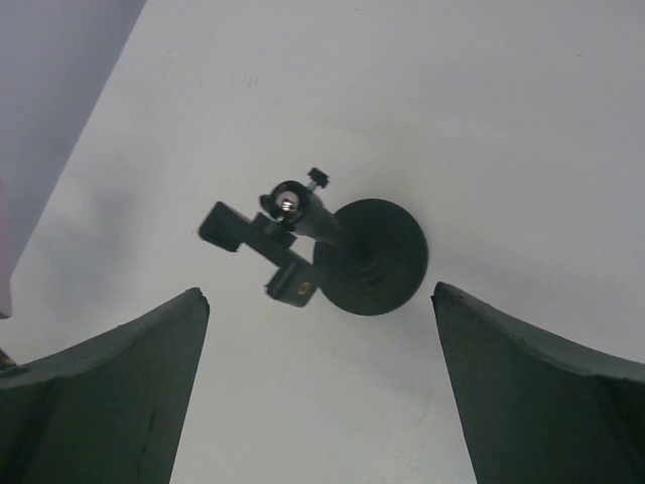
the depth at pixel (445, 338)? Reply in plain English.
Approximately 13.5 centimetres.
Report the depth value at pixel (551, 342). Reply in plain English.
I'd estimate 8.8 centimetres.
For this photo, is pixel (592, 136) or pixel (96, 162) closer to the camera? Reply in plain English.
Pixel (592, 136) is nearer.
